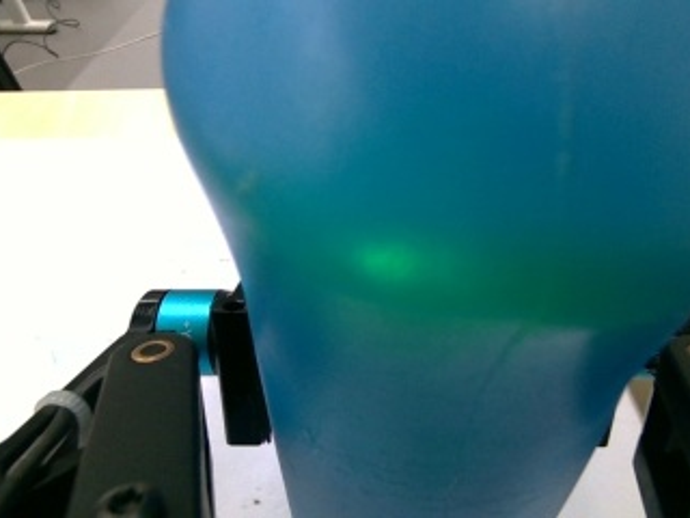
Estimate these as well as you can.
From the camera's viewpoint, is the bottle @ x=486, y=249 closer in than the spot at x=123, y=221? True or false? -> True
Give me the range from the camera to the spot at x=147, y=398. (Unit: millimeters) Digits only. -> 63
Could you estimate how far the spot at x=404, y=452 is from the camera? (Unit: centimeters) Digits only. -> 7.2
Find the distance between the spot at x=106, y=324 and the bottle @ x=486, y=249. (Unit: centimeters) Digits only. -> 26.7
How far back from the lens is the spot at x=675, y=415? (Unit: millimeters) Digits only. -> 63
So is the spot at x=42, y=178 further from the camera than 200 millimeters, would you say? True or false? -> True
